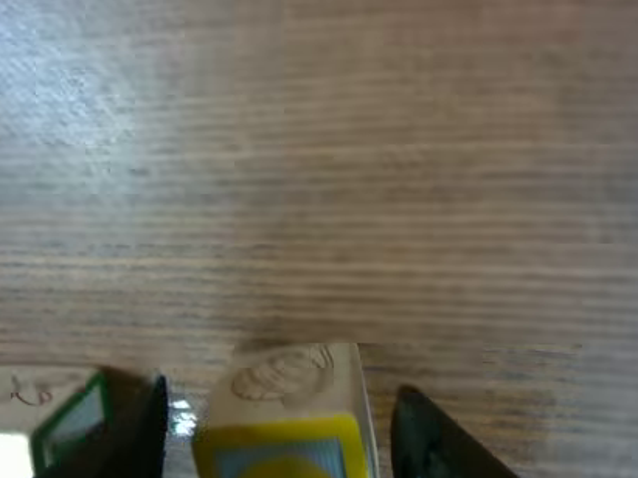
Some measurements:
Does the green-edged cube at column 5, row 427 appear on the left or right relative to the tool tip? Left.
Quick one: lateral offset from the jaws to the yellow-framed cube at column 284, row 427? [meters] Right: 0.001 meters.
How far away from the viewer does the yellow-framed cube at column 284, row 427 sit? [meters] Approximately 0.074 meters.
